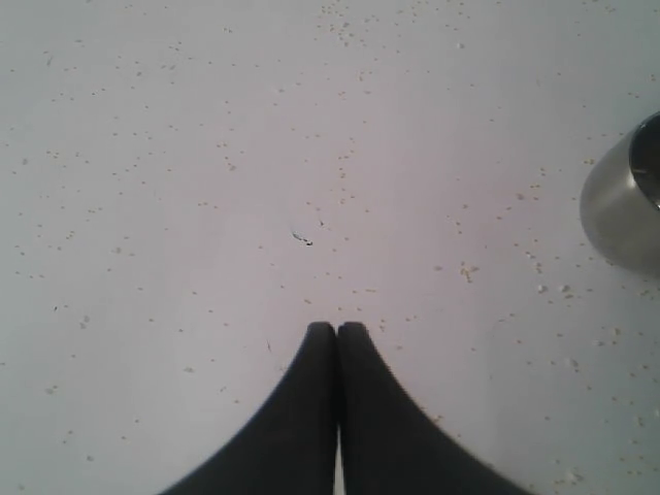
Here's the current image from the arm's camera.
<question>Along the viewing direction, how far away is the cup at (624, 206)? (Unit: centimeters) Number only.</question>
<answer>25.7</answer>
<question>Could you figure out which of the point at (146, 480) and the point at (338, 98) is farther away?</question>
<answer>point at (338, 98)</answer>
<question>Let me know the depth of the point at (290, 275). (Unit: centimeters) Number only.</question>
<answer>33.0</answer>
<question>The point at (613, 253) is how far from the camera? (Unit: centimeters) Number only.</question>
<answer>29.8</answer>
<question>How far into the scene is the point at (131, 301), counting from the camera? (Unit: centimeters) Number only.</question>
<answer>33.6</answer>
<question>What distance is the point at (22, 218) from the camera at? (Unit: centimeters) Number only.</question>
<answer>36.9</answer>
